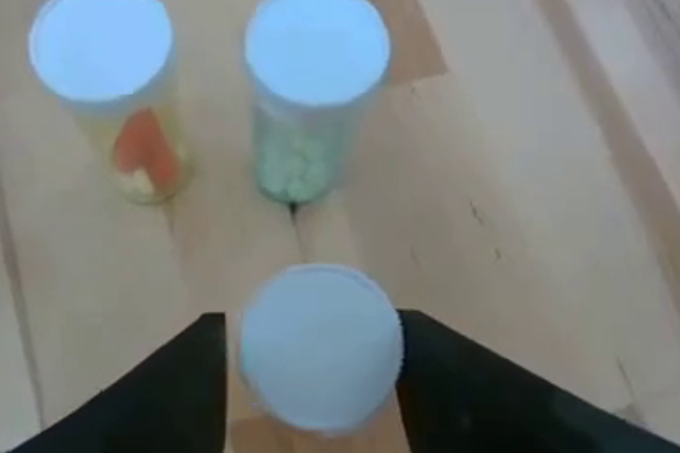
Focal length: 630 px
(1) Approaching the pill bottle at (99, 31) to sweep it apart from the white cap at (322, 322): come at it from the right or left, in camera terms?
Solution: Right
(2) If you extend the line from the white cap at (322, 322) through the pill bottle at (99, 31) beyond the pill bottle at (99, 31), does it keep heading right or left horizontally?
Solution: Left
